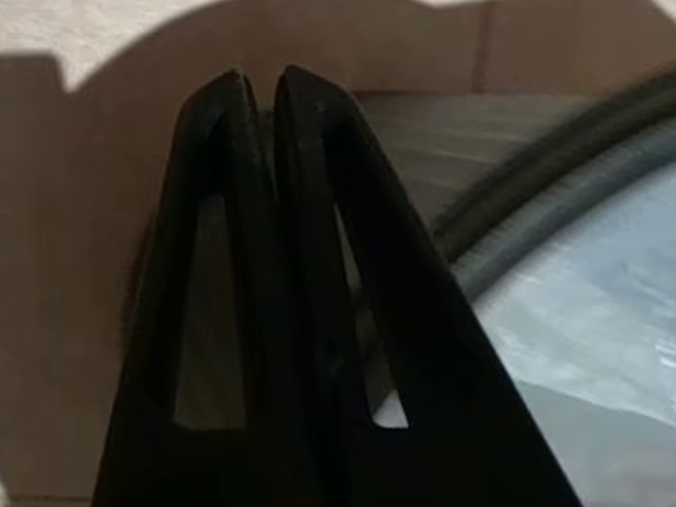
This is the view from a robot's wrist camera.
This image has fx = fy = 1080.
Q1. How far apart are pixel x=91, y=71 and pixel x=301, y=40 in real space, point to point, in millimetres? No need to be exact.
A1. 86 mm.

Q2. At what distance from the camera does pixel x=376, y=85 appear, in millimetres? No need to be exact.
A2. 449 mm.

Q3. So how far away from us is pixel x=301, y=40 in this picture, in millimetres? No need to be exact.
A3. 434 mm.

